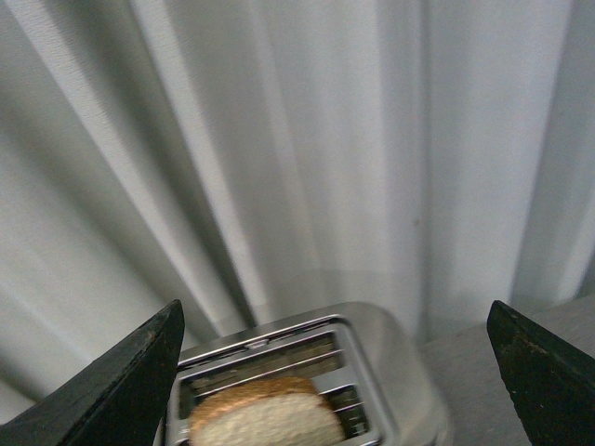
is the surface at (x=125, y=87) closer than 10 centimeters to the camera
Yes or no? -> no
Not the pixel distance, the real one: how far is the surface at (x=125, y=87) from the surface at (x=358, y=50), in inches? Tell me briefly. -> The surface at (x=125, y=87) and the surface at (x=358, y=50) sit about 7.2 inches from each other.
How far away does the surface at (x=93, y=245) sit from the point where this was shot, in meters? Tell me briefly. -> The surface at (x=93, y=245) has a depth from the camera of 0.316 meters.
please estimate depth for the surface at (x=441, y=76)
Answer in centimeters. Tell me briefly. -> The camera sees the surface at (x=441, y=76) at a depth of 34.4 centimeters.
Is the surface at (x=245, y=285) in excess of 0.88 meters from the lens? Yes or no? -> no
